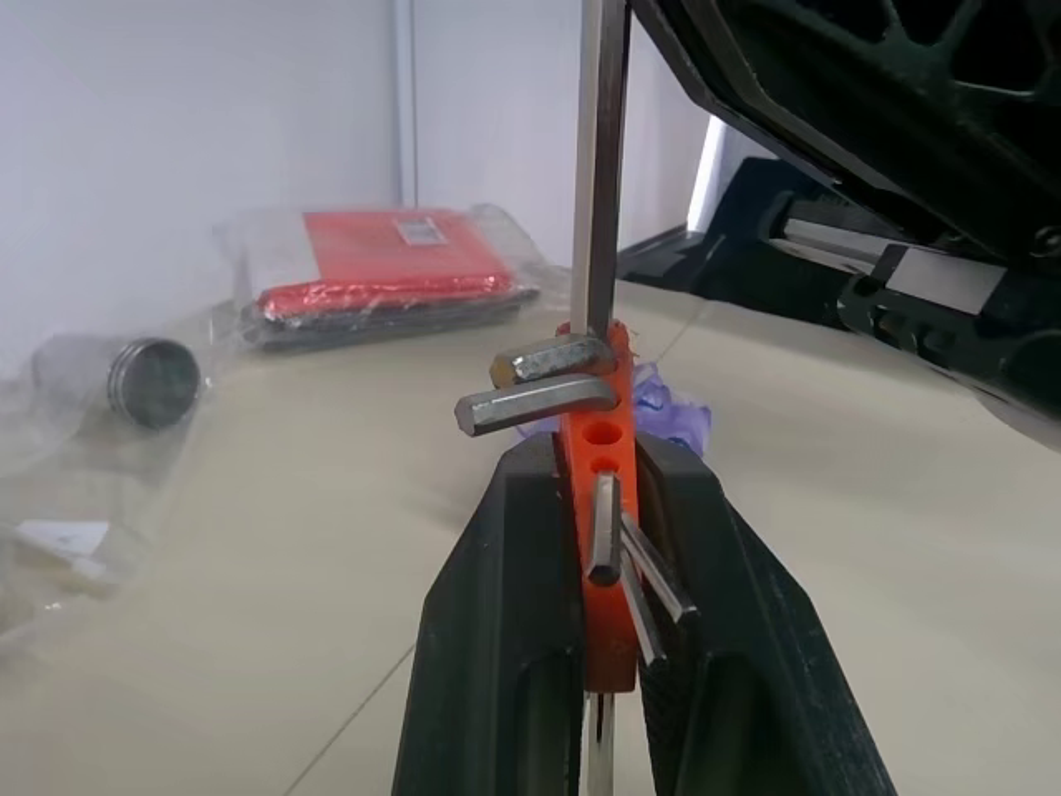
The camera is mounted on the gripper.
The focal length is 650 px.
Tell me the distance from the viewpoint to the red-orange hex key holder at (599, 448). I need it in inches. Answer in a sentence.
In this image, the depth of the red-orange hex key holder at (599, 448) is roughly 3.1 inches.
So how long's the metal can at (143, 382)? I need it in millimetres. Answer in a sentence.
A ruler laid along the metal can at (143, 382) would read about 103 millimetres.
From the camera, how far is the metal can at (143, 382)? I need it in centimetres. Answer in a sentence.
The distance from the camera to the metal can at (143, 382) is 38.7 centimetres.
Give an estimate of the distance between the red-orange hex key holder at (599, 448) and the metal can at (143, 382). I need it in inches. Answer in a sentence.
The vector from the red-orange hex key holder at (599, 448) to the metal can at (143, 382) has a length of 15.4 inches.
